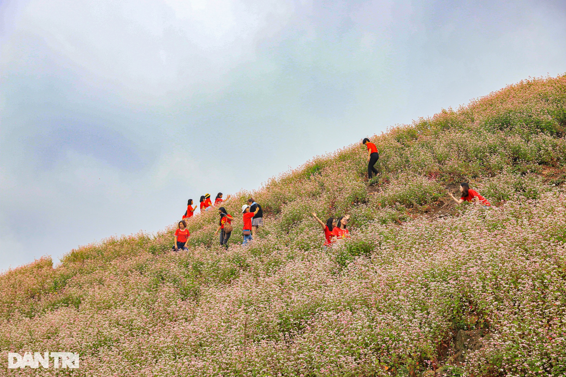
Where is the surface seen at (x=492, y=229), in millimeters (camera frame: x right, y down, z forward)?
(4823, 940, 8023)

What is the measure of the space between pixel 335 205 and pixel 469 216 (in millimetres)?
6047

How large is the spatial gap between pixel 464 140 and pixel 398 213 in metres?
5.74

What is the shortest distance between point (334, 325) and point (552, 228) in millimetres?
4588

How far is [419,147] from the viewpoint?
54.0ft

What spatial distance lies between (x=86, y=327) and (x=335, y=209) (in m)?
9.40

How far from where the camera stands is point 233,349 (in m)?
6.07

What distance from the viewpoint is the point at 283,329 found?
685cm

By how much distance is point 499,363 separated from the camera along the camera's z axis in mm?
4523

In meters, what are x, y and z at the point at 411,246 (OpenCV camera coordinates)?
(3.02, 1.38, 8.24)

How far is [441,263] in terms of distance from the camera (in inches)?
254

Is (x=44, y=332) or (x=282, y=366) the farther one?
(x=44, y=332)

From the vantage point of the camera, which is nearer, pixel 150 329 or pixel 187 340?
pixel 187 340

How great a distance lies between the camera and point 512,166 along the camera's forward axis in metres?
12.3

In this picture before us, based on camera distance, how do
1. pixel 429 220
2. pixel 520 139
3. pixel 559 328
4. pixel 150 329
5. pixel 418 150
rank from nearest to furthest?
pixel 559 328 → pixel 150 329 → pixel 429 220 → pixel 520 139 → pixel 418 150

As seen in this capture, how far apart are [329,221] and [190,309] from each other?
4.77 metres

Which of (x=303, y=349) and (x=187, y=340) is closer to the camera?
(x=303, y=349)

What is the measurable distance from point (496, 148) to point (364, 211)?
19.5 ft

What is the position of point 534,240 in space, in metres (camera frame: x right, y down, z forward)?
(4.63, 0.95, 6.45)

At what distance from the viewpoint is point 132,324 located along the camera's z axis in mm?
9016

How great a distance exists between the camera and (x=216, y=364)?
19.7ft

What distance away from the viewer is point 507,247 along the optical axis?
6.36 metres

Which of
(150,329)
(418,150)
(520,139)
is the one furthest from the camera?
(418,150)
